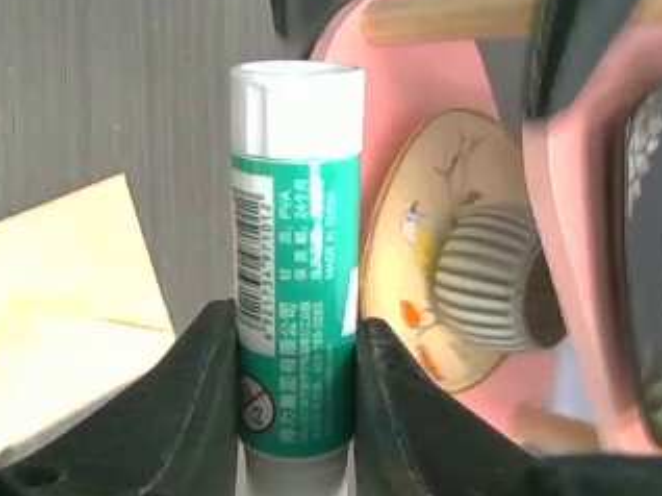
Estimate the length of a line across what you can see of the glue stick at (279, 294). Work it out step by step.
Physical span ≈ 1.8 cm
Endpoints: (236, 294), (357, 294)
Span in pixels = 357 - 236 = 121 px
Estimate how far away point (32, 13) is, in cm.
40.2
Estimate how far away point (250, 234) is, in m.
0.118
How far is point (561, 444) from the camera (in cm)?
64.7
